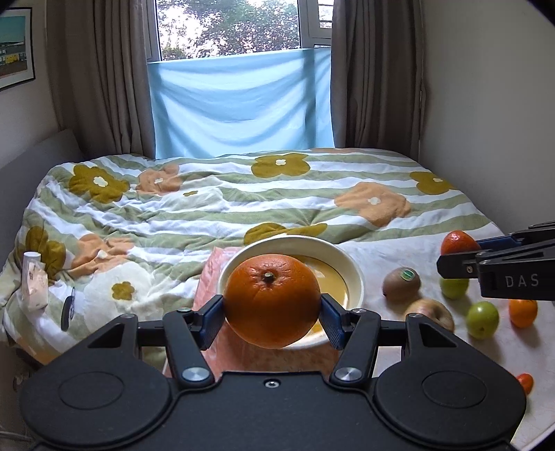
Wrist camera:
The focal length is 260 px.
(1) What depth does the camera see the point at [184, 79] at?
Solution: about 124.9 centimeters
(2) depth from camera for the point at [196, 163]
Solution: about 118.2 centimeters
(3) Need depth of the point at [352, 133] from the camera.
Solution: about 143.7 centimeters
